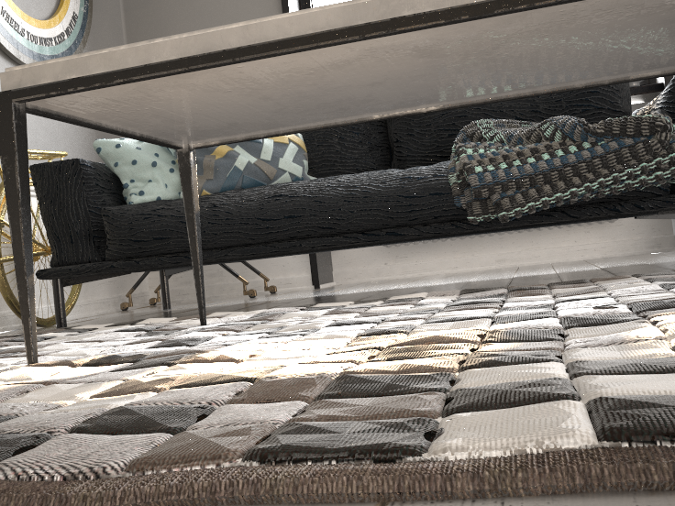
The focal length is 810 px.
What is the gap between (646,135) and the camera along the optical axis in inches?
87.2

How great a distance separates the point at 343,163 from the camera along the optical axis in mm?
3022

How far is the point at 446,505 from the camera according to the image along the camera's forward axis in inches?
17.5

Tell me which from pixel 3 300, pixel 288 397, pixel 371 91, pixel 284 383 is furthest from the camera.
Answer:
pixel 3 300

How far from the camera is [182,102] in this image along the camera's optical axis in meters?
1.47

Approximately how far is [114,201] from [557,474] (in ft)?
8.44

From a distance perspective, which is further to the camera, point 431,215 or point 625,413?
point 431,215

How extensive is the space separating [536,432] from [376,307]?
1.39m

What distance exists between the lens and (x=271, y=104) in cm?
159

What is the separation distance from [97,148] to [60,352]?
146 centimetres

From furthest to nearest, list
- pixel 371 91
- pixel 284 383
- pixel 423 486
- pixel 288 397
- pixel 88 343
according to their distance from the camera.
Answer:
pixel 88 343 → pixel 371 91 → pixel 284 383 → pixel 288 397 → pixel 423 486

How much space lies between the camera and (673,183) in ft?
7.63

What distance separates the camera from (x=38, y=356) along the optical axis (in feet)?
4.94

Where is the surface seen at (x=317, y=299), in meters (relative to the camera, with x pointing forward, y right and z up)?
(3.01, -0.07, -0.17)

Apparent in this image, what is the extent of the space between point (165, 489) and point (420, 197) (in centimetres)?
193

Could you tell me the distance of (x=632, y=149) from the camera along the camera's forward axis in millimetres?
2204

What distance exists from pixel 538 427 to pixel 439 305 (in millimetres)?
1202

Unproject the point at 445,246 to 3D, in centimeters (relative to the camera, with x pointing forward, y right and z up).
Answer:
(435, 57, 4)

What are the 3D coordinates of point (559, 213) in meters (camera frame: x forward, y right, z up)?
(2.31, 0.63, 0.11)

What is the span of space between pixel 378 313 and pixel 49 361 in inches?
27.7

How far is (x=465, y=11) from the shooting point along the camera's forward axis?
111cm

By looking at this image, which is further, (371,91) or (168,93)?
(371,91)

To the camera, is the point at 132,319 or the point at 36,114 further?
the point at 132,319
